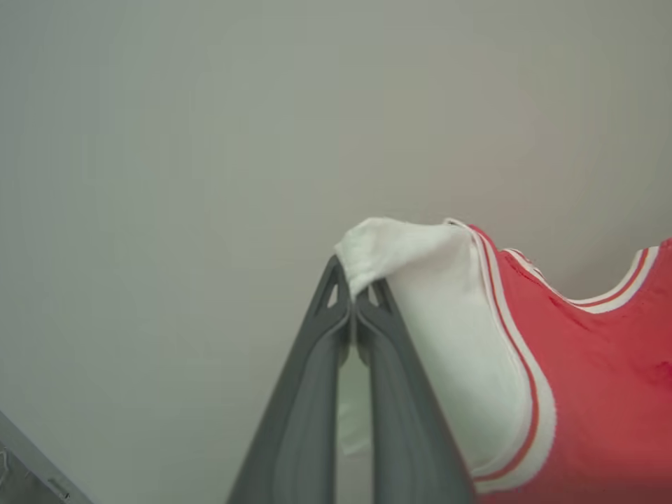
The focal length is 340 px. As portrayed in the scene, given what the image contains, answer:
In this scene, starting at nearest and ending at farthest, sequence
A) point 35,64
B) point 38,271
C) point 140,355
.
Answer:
point 35,64 < point 38,271 < point 140,355

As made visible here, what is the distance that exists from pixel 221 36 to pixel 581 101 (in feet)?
1.105

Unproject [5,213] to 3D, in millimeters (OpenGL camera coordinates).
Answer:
(-286, 33, -284)

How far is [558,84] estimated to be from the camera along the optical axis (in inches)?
12.30

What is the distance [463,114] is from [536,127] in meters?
0.076

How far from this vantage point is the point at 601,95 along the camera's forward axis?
0.319m

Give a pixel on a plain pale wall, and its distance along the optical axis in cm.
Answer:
[240, 139], 28.6 cm

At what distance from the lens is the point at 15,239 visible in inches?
11.46

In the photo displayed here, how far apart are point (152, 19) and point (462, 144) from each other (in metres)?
0.289

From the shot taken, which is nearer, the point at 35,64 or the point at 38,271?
the point at 35,64

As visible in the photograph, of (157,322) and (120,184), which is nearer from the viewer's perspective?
(120,184)

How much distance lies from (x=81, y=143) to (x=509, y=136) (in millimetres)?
384

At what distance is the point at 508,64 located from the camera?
30.5 cm

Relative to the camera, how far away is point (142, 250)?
302mm

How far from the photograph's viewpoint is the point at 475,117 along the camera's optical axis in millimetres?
313

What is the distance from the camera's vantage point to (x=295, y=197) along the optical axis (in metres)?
0.303

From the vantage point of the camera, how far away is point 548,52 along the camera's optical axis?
30.7 cm

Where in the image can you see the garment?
[647, 364]

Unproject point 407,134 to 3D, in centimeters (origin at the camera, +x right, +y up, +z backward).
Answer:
(6.5, 10.9, -31.0)
